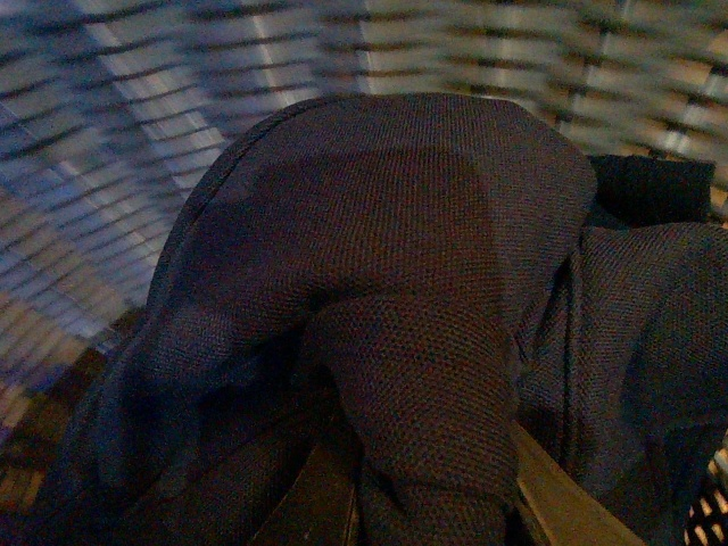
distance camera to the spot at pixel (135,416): 10.1 centimetres.
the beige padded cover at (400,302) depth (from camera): Beige padded cover not found.
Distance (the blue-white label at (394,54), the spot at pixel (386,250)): Not found.
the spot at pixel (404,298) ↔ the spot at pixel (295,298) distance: 2.2 centimetres.
